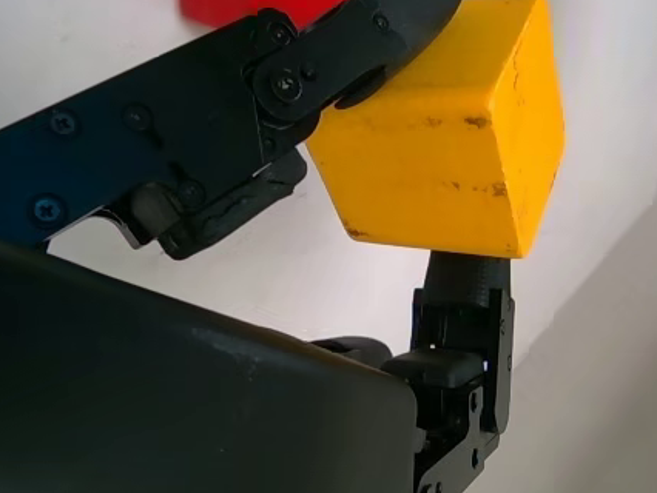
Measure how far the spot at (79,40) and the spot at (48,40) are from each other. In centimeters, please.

1.0

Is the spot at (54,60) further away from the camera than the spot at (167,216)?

Yes

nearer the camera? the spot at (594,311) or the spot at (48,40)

spot at (48,40)

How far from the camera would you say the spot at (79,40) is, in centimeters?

20.8

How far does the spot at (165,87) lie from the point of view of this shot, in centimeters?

8.1

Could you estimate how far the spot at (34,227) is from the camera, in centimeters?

7.2

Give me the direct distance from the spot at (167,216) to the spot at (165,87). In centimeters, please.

1.7

